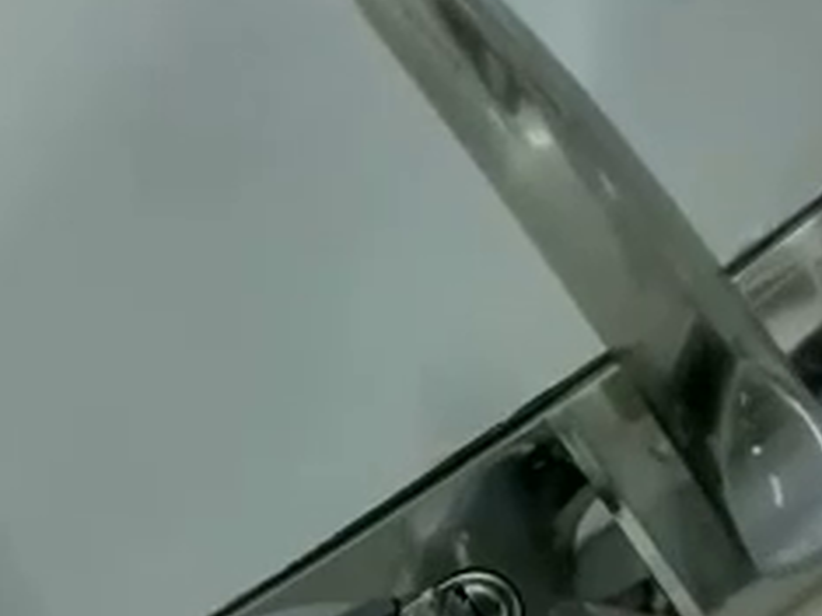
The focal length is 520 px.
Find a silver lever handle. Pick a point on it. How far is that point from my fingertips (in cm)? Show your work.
Where the fingertips would meet: at (438, 594), depth ~ 10.7 cm
Silver lever handle: at (648, 285), depth ~ 7.0 cm
Ahead = object depth - fingertip depth = 7.0 - 10.7 = -3.7 cm
Right of the fingertips ~ 3.2 cm
Down from the fingertips ~ -6.2 cm
Straight-line distance = sqrt(ahead**2 + right**2 + down**2) = sqrt((-3.7)**2 + 3.2**2 + (-6.2)**2) = 7.9 cm
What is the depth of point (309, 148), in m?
0.158
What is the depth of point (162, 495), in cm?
15.7
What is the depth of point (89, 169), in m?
0.175
